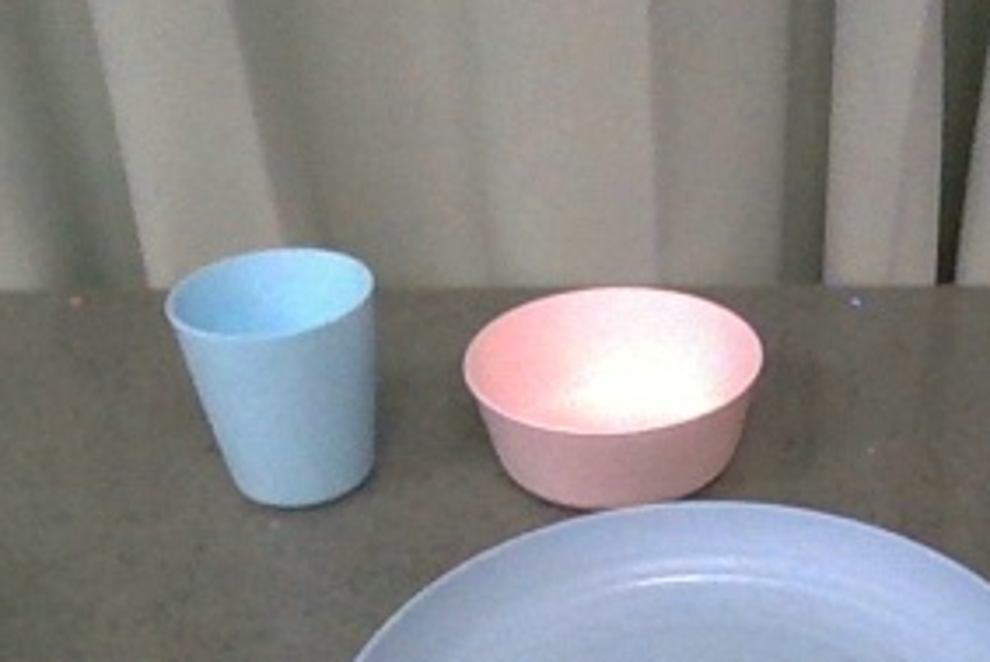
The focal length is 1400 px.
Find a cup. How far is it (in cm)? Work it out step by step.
Pixel: (306, 418)
Edge pixels: (271, 250), (271, 502)
Span in pixels = 502 - 250 = 252 px
True span: about 10.1 cm
Depth = focal length * true span / span in pixels = 1400 * 10.1 / 252 = 56.1 cm
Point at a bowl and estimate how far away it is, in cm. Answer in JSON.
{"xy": [606, 387], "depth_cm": 60.6}
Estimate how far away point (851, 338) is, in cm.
66.3
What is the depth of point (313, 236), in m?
0.707
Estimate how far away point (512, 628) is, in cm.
45.9
